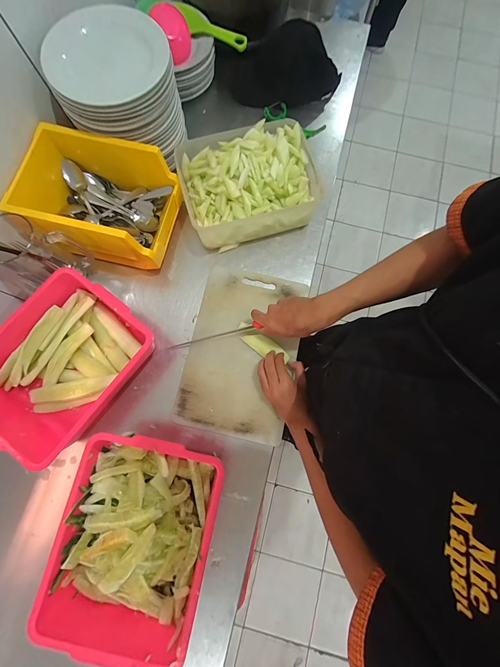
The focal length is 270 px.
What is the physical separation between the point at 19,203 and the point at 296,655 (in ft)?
6.52

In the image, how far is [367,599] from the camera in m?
0.28

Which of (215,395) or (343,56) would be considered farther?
(343,56)

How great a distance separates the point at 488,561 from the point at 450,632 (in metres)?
0.07

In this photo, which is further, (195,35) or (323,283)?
(323,283)

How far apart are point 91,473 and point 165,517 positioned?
0.15 meters

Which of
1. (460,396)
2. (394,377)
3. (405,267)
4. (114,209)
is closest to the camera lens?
(460,396)

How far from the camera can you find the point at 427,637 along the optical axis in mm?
185

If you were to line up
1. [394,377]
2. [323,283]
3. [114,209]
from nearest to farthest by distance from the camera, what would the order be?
[394,377] < [114,209] < [323,283]

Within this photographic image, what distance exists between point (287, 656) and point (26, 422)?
5.298 feet

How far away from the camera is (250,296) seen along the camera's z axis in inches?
23.46

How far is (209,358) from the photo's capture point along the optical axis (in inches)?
22.32

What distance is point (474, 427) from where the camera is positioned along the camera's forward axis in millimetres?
190

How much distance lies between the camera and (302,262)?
626 millimetres

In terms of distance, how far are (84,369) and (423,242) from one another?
645mm

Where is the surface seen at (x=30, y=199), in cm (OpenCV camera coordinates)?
(-43.3, -26.3, 52.2)

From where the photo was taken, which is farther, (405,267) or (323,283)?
(323,283)

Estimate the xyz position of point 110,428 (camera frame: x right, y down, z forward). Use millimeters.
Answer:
(-280, 190, 536)

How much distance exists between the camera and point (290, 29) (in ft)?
2.05

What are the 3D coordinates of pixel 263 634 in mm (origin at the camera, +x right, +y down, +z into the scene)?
(64, 1387, 1241)

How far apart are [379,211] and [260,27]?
4.269ft

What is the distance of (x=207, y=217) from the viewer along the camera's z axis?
0.60m

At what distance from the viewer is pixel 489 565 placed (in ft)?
0.52
